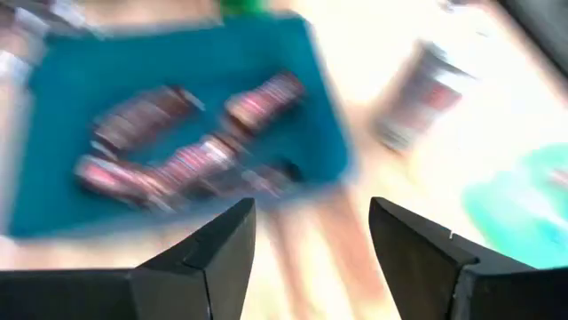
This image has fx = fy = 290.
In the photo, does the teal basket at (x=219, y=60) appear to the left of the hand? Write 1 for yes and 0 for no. 1
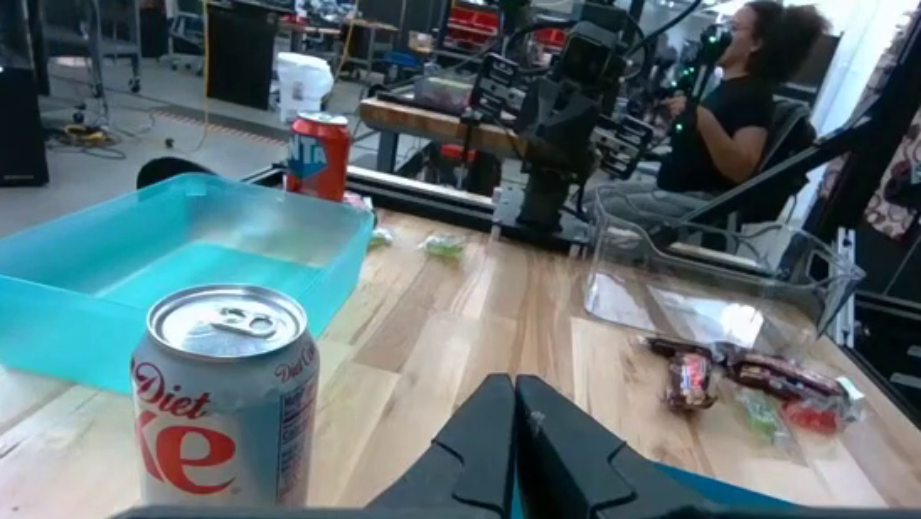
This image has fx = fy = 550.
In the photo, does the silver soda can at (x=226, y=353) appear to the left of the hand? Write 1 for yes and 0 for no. 1
